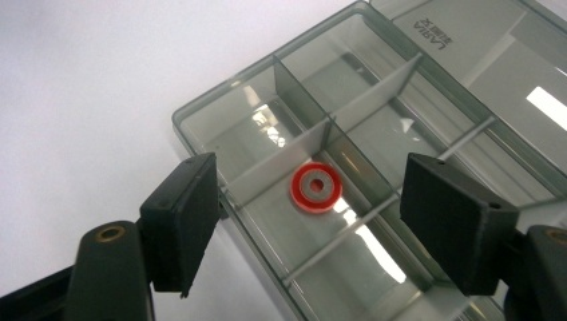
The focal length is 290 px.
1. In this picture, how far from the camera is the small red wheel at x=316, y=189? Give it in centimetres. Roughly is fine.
17
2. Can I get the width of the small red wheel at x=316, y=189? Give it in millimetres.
29
